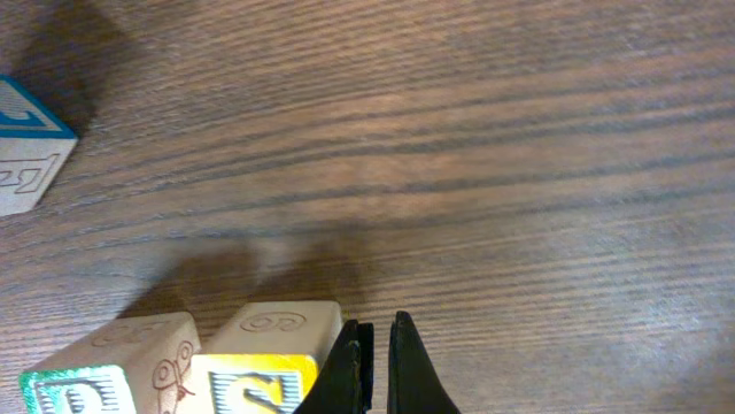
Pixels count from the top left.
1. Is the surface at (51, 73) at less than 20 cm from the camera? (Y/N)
Y
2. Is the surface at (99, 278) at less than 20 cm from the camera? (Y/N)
Y
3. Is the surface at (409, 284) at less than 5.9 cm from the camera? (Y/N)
N
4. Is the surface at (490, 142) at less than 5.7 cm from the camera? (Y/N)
N
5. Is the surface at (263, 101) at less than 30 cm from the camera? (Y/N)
Y
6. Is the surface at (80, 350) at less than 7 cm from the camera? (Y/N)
N
